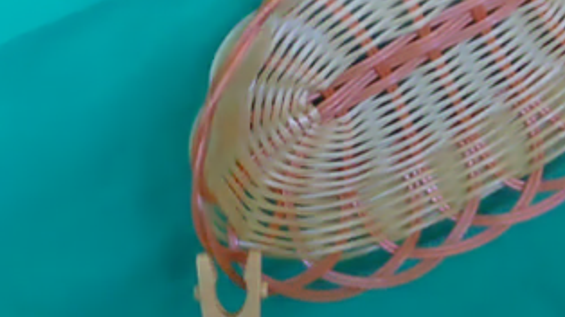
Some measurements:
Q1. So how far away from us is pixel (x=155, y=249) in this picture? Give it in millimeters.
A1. Approximately 306 millimeters.

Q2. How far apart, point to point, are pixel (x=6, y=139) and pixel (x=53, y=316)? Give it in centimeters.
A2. Close to 8.0 centimeters.

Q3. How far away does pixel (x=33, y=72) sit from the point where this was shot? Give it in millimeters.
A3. 251 millimeters or so.

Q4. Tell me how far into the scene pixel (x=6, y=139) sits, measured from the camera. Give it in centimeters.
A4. 25.9 centimeters, roughly.

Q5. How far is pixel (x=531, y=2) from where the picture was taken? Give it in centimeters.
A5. It's about 29.9 centimeters away.

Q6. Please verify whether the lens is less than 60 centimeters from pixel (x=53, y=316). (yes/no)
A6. Yes

